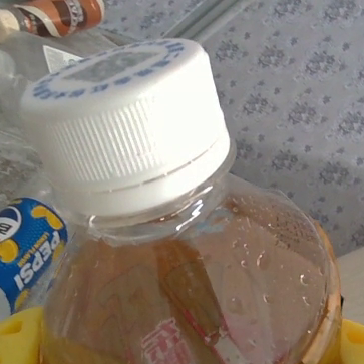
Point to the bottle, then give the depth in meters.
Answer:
(191, 283), 0.062 meters

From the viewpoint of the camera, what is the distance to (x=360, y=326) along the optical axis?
8.1cm

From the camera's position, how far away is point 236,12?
71.8 cm

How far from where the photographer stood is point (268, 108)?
710mm

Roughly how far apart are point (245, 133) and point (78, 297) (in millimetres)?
692

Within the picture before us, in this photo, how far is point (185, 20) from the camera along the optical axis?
73.4 cm

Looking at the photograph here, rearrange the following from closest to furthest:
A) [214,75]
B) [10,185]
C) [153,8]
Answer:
1. [10,185]
2. [153,8]
3. [214,75]

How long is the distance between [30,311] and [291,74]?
67.1 cm

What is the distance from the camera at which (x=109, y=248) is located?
6.7 cm

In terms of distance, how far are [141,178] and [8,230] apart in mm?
244

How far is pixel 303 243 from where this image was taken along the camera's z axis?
0.233ft

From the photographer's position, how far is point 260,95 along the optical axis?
0.71 metres

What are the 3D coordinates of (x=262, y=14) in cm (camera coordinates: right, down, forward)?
(14.1, -29.5, 69.7)

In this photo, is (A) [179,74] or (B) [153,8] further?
(B) [153,8]

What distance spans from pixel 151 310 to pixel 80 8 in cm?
49.8

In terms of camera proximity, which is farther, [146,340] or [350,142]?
[350,142]

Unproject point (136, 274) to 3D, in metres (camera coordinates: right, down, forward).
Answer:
(-0.008, 0.015, 0.064)

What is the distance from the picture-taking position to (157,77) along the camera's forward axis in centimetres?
6.0
